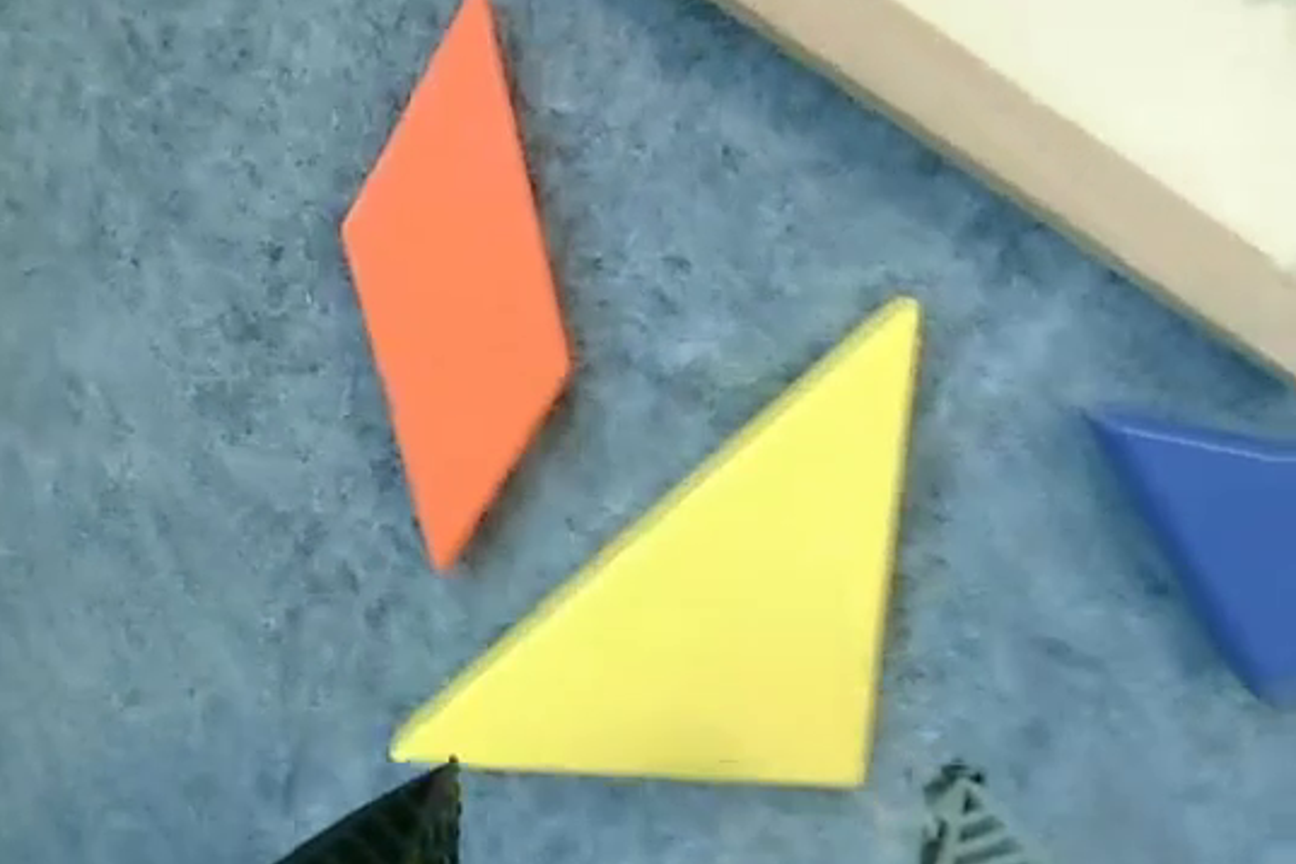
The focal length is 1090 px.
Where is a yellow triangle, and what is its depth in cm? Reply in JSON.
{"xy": [720, 619], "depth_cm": 15.9}
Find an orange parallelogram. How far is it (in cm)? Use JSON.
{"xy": [462, 314], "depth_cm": 14.8}
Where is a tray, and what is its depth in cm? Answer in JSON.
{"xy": [1010, 124], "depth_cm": 13.4}
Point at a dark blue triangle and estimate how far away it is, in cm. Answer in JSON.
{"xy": [1215, 534], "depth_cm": 14.6}
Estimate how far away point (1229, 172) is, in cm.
13.4
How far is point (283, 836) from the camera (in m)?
0.191
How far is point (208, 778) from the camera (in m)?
0.188
